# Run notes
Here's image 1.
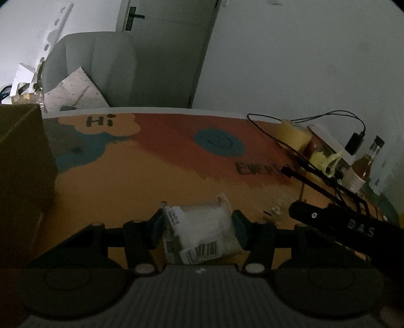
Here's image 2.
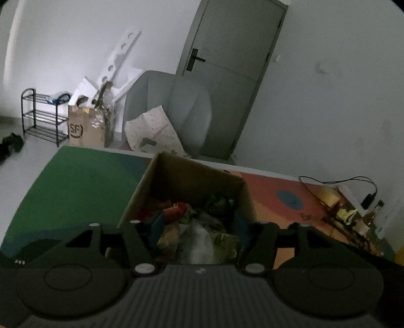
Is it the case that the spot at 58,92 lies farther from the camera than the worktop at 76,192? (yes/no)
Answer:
yes
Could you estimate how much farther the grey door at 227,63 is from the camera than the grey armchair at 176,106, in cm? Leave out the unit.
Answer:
66
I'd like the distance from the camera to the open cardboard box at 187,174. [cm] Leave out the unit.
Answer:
31
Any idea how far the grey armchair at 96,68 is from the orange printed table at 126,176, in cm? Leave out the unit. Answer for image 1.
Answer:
79
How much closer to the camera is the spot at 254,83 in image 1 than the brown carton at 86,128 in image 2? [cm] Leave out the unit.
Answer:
38
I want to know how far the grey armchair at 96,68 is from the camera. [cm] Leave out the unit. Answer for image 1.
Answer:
69
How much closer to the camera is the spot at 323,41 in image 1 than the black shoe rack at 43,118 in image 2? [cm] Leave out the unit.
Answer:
92
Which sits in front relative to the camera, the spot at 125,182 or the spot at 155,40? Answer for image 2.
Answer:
spot at 125,182
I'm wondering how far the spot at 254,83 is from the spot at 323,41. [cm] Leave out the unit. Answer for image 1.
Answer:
54
